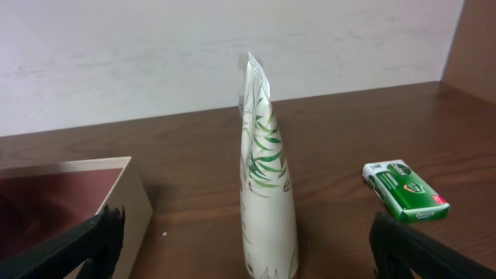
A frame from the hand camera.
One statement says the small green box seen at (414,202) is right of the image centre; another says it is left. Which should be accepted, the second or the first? the first
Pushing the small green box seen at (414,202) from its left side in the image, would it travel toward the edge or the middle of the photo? the edge
